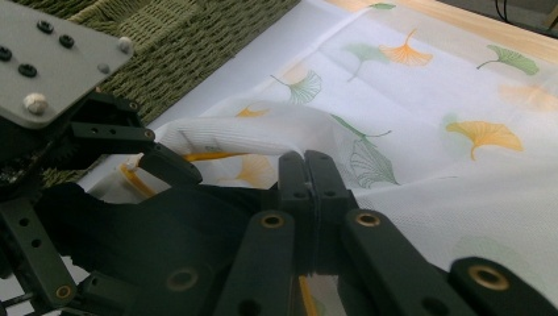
Between the spot at pixel (453, 245) and the spot at pixel (28, 254), the one that comes first in depth is the spot at pixel (28, 254).
Along the camera's viewing axis, the spot at pixel (299, 55) is 33.5 cm out.
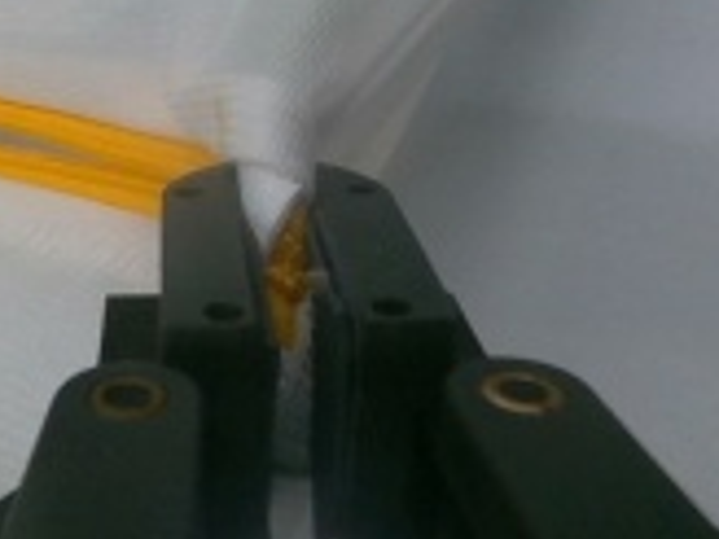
Between the spot at pixel (655, 230) and the spot at pixel (269, 383), the one that comes first in depth is the spot at pixel (269, 383).
Along the camera's viewing axis, the spot at pixel (462, 523) is 7.5 cm out.
